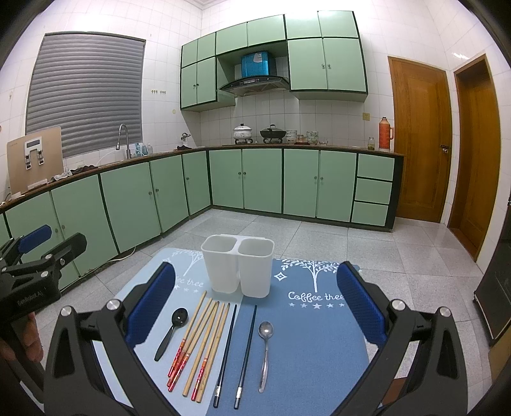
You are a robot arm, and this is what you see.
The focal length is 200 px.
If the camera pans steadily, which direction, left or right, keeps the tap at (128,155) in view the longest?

Left.

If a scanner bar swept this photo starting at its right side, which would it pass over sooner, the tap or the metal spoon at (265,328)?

The metal spoon.

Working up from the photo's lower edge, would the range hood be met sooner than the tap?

No.

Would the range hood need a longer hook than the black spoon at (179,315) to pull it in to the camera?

Yes.

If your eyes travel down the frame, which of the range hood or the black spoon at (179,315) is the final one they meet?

The black spoon.

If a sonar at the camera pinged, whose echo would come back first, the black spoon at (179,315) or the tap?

The black spoon.

